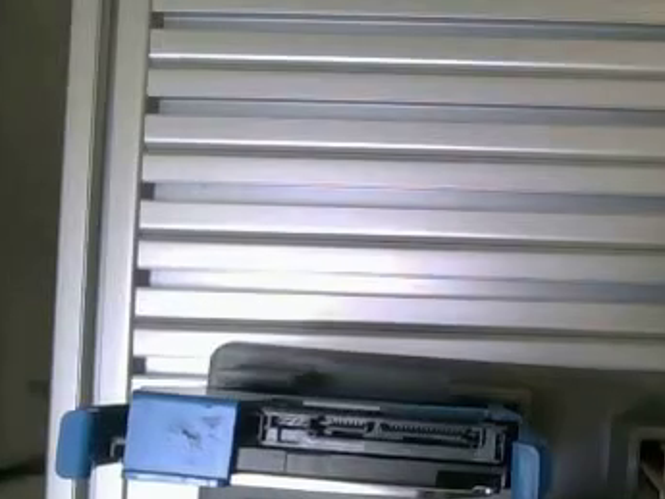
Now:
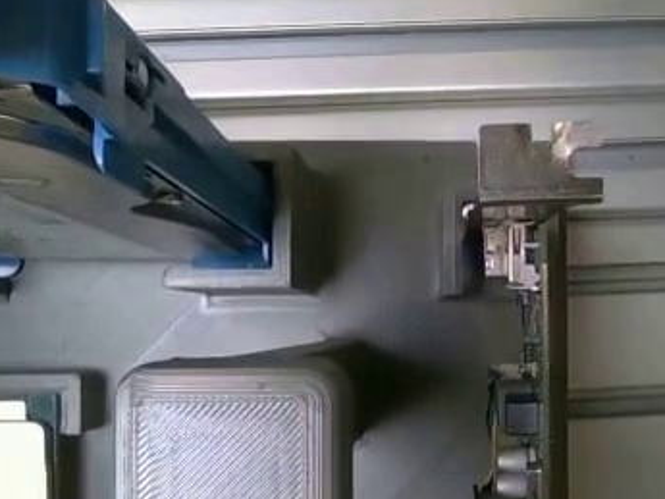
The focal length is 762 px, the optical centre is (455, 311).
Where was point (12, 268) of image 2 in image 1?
hidden
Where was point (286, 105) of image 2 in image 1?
[504, 333]
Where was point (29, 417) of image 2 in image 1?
out of view
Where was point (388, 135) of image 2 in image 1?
[575, 361]
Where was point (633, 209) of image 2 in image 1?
out of view
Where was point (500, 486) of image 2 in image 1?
out of view
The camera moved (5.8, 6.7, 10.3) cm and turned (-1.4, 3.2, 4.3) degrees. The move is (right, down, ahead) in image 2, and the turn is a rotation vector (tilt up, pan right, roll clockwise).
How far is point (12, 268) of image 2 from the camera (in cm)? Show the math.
Same point in image 1: hidden, so can't triangulate
Depth by eye ≈ 22.8 cm
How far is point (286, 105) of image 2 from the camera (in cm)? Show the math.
Same point in image 1: (504, 333)
Lens distortion: small
Corrected for the turn = (504, 333) rotated by (1.4, -3.2, -4.3) degrees = (462, 312)
Shift in y = 312 - 105 = 207 px
Pixels from centre = 312 - 311 = 1 px
Depth = (focal length * move down - pixels from centre * move ahead) / shift = (762 * 6.7 - 1 * 10.3) / 207 = (5105.4 - 10.3) / 207 = 5095.1 / 207 = 24.6 cm
